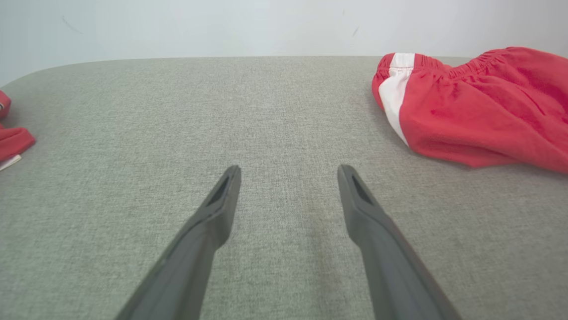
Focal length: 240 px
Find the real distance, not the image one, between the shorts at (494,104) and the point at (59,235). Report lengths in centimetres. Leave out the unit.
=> 31.8
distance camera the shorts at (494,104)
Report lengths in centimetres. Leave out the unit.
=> 18.2
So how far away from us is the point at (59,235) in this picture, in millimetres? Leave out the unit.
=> 143
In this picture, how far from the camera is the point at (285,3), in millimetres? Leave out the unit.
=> 504
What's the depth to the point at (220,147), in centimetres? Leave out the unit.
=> 19.9
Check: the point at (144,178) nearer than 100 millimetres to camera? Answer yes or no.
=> No
